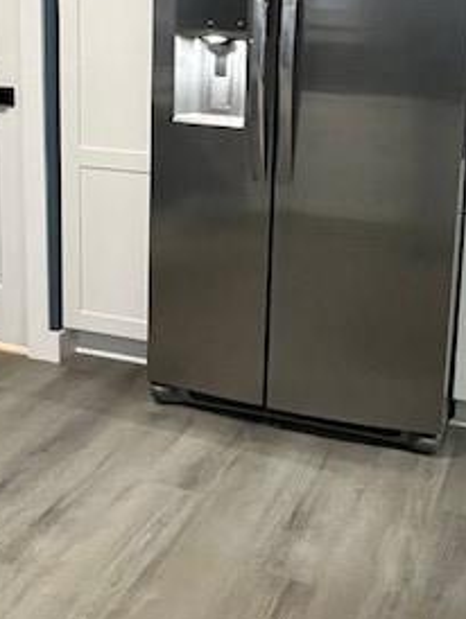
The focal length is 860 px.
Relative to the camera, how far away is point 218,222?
2698mm

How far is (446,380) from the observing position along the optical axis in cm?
263

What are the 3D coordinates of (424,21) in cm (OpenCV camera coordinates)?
(53, -80, 228)

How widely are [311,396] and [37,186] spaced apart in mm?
1263

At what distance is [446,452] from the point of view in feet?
8.99

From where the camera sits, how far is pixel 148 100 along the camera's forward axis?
2906 mm

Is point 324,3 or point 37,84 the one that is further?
point 37,84

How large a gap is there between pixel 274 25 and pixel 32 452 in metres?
1.47

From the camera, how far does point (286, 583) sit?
2141 mm

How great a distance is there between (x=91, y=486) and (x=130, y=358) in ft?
2.92

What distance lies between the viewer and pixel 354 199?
2.50m

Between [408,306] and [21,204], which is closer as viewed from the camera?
[408,306]

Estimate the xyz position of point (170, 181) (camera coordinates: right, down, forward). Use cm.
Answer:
(-20, -41, 272)

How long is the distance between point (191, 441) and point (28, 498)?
0.54 m

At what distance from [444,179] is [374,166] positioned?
0.20 meters

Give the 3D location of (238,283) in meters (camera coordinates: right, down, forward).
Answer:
(0.02, -0.09, 2.73)

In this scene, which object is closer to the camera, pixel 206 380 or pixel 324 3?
pixel 324 3

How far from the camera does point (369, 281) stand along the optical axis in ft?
8.38

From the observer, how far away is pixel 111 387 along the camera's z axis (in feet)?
10.3

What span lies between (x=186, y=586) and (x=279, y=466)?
1.96ft

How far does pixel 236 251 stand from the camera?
2.70m
